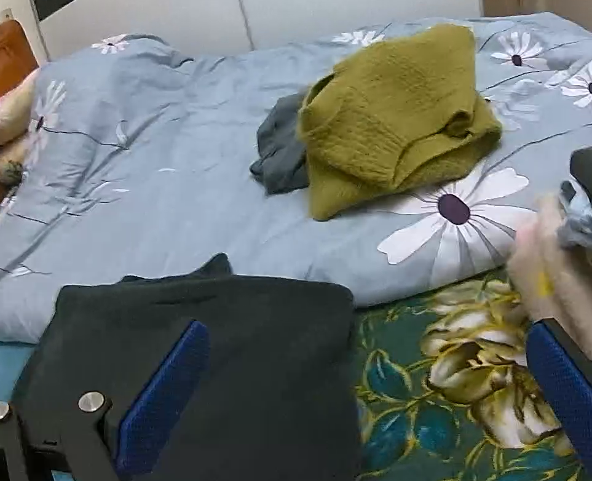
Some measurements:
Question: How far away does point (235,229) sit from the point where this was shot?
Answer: 48.5 cm

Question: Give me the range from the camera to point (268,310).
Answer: 34.8 cm

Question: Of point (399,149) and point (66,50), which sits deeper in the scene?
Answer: point (66,50)

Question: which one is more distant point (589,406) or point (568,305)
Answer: point (568,305)

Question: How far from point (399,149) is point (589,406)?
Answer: 36.1 cm

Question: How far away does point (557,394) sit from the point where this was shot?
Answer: 7.8 cm

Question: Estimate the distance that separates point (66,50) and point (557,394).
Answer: 195.7 cm

